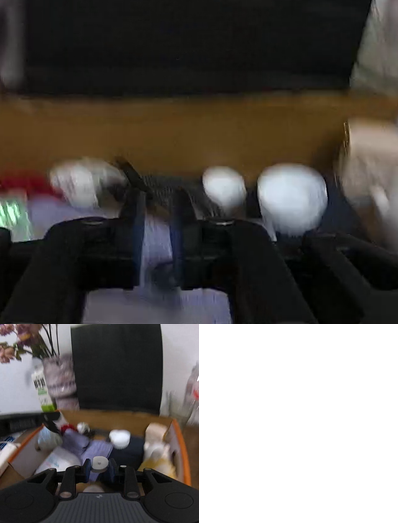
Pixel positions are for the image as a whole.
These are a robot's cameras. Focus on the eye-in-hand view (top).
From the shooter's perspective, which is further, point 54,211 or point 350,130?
point 350,130

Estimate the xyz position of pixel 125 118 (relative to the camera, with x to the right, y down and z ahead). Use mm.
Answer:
(-44, -26, 276)

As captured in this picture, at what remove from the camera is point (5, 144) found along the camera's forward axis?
26.6 cm

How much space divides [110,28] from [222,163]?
0.387 ft

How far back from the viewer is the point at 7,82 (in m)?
0.39

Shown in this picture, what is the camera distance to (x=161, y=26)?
0.30 m

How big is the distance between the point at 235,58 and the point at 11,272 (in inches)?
10.54

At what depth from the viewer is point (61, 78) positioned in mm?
313

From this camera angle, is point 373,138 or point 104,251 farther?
point 373,138

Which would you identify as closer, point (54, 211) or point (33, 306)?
point (33, 306)

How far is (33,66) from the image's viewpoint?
0.30 m

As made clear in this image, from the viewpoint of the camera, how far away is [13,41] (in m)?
0.35

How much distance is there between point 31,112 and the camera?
259 mm

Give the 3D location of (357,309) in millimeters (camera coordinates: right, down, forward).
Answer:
(26, 25, 71)

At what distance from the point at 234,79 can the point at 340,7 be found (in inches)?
3.76

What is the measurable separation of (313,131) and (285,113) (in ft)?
0.10

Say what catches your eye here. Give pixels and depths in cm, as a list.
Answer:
- white jar (290, 198): 26.1 cm
- beige carton (374, 150): 29.5 cm
- cardboard box (163, 122): 28.4 cm

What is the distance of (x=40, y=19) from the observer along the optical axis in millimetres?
285
